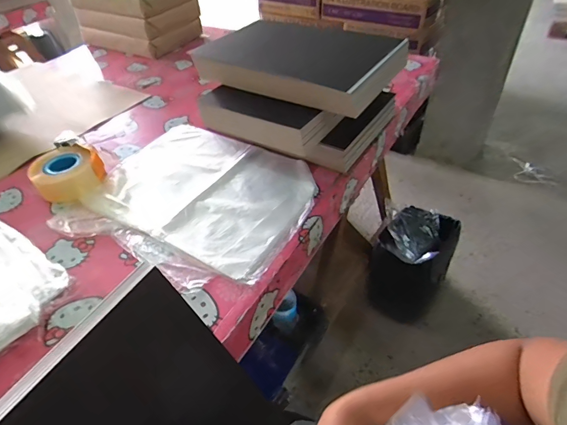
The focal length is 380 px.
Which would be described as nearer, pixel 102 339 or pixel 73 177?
pixel 102 339

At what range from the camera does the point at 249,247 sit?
0.641 metres

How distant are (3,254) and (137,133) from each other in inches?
16.38

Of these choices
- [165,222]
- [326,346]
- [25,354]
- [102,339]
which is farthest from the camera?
[326,346]

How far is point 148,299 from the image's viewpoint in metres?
0.425

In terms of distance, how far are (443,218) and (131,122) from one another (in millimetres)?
1074

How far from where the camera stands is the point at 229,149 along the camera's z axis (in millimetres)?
851

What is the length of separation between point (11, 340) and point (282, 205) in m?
0.464

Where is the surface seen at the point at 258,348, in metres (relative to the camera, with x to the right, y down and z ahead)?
(-0.071, 0.390, 1.079)

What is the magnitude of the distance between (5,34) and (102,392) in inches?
88.80

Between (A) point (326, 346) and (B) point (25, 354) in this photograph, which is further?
(A) point (326, 346)

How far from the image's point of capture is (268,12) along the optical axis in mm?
2079

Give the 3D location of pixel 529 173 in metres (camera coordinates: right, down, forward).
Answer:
(1.301, -0.204, 2.034)

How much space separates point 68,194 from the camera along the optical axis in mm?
738

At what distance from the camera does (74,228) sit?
2.256ft

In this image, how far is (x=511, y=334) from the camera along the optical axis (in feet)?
4.655

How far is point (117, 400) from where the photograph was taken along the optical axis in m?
0.383

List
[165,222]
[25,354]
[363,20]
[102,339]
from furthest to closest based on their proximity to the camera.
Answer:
1. [363,20]
2. [165,222]
3. [25,354]
4. [102,339]

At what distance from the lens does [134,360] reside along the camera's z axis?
1.325 feet

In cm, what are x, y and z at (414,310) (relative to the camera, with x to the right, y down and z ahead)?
(49.9, 37.5, 145.4)

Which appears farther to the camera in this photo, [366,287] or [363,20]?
[363,20]

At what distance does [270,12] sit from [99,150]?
1.619 meters

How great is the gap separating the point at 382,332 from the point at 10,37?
2.303 meters
